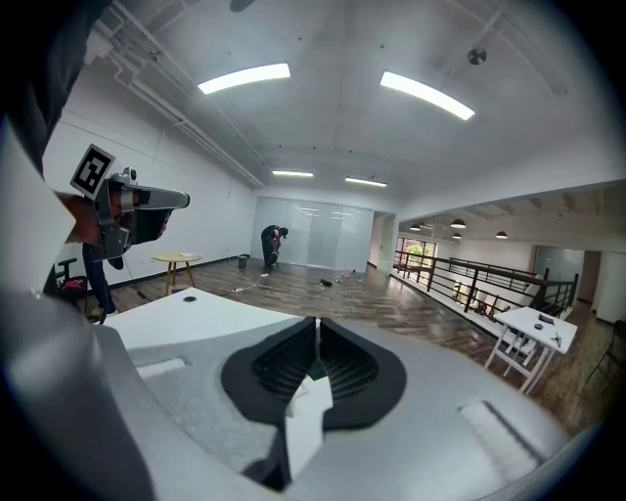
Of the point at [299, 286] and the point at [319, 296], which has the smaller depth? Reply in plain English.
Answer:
The point at [319, 296] is closest.
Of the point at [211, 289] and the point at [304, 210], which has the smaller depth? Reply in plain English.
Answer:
The point at [211, 289] is closest.
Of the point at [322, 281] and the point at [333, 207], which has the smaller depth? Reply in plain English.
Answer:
The point at [322, 281] is closest.
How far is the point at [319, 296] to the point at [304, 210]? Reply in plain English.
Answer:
About 308 centimeters, straight-line.
